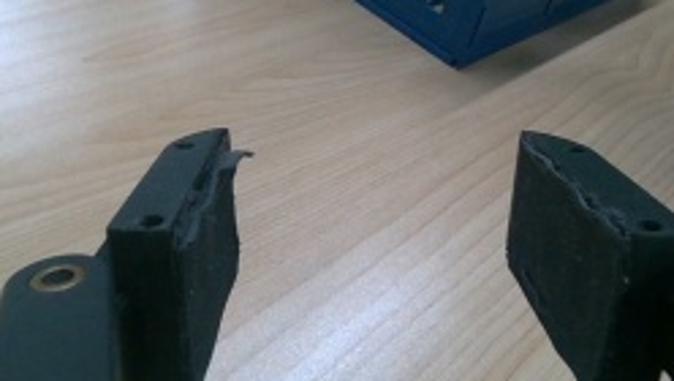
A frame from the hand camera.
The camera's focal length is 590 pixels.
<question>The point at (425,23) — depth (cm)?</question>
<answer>34.0 centimeters</answer>
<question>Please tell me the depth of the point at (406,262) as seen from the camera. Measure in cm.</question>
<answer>23.1 centimeters</answer>
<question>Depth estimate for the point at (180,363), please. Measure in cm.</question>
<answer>8.3 centimeters</answer>
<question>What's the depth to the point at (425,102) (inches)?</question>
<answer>12.2 inches</answer>
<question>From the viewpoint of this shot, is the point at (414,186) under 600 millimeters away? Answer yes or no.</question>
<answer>yes</answer>
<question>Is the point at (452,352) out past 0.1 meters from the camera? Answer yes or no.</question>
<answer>yes</answer>
